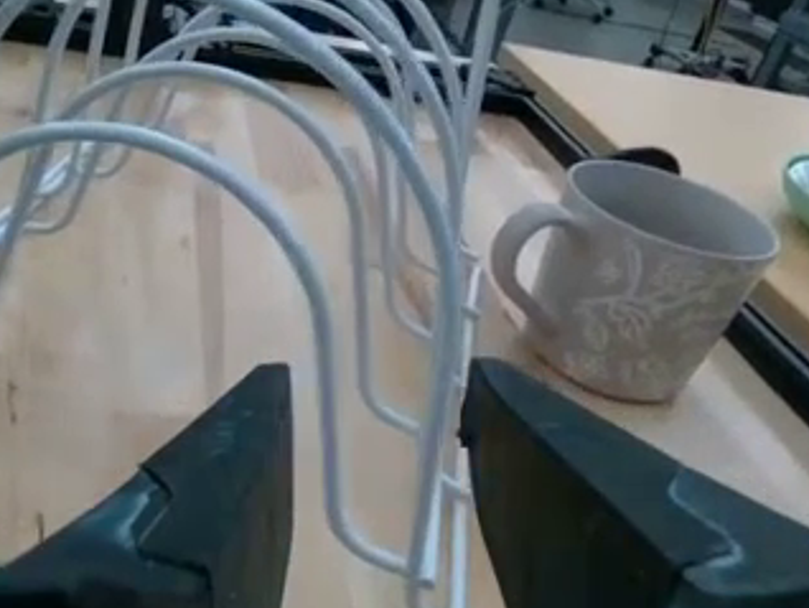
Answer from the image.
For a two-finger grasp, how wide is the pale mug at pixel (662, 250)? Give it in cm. 11.2 cm
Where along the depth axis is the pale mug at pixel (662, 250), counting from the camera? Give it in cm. 36.6 cm
